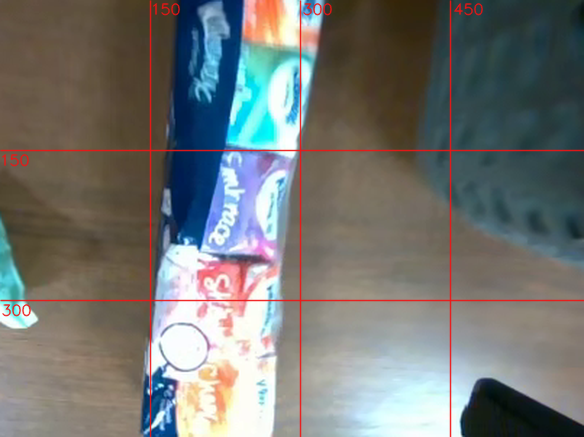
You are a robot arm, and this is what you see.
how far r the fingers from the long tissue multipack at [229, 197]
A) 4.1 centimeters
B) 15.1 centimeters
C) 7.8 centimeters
B) 15.1 centimeters
